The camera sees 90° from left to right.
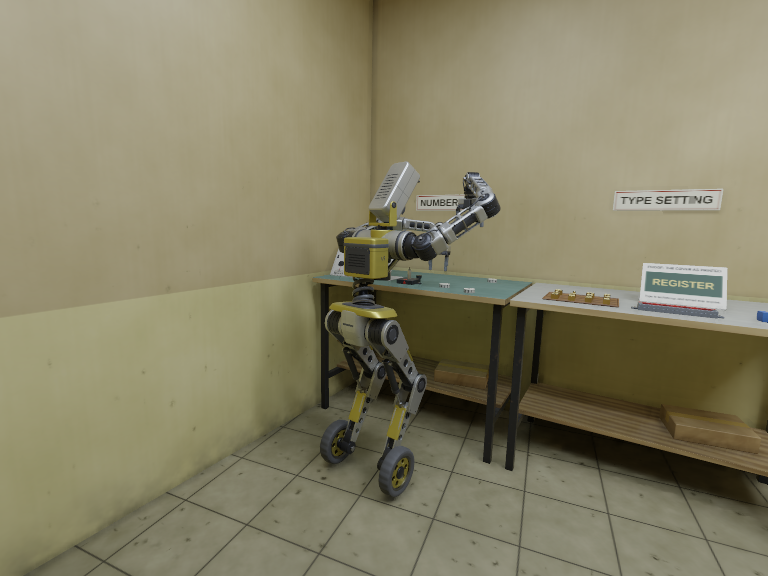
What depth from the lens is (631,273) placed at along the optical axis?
2.05 meters

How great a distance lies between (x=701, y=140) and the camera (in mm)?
1833

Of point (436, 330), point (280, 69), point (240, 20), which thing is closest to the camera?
point (240, 20)

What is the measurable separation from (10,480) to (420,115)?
8.552ft

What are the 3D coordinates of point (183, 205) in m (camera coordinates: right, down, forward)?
(-0.840, -0.346, 1.615)

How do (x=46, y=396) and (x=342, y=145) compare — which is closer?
(x=46, y=396)

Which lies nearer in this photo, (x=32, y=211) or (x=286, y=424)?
(x=32, y=211)

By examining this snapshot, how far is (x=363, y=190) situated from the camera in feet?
8.96

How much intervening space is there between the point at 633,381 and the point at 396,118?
216.2 centimetres

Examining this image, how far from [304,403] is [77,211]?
1578 millimetres

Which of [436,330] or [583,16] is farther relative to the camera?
[436,330]

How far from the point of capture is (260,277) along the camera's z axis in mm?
2009

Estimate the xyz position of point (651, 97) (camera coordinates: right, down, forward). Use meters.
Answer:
(1.325, -0.943, 1.908)

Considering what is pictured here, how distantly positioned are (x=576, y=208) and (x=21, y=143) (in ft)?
7.78

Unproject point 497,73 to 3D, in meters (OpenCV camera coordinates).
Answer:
(0.665, -1.257, 2.259)

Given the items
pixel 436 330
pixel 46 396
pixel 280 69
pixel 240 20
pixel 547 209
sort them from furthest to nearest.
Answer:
pixel 436 330 → pixel 547 209 → pixel 280 69 → pixel 240 20 → pixel 46 396

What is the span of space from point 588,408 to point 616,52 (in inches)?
71.90

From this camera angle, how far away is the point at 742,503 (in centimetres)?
168.5

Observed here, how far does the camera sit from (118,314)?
4.733 feet

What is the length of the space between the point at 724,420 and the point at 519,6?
2.35 metres

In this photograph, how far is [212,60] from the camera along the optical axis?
1661 mm

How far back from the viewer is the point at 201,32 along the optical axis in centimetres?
160.7

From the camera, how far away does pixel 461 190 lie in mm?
2458
